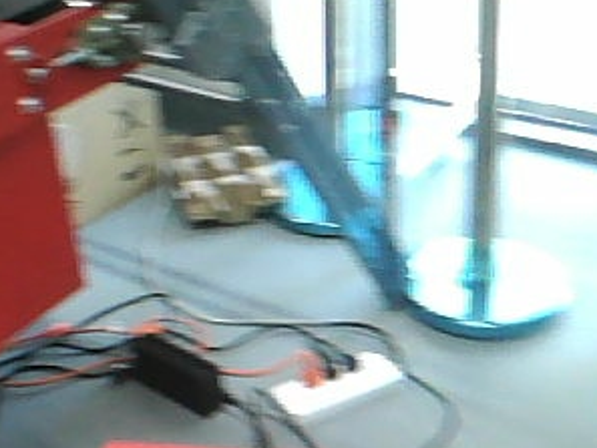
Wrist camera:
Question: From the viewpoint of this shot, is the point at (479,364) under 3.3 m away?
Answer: Yes.

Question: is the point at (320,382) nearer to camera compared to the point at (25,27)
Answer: No.

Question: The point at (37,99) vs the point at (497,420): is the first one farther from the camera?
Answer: No.

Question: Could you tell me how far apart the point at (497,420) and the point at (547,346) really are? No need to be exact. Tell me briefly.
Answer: Measured point to point, the point at (497,420) and the point at (547,346) are 0.2 m apart.

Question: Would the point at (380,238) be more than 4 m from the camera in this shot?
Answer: No.

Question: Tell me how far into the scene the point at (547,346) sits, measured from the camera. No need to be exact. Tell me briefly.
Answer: The point at (547,346) appears at a camera distance of 1.7 m.

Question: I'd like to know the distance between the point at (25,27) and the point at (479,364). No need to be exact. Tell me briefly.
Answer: distance from the point at (25,27) to the point at (479,364) is roughly 1.0 m

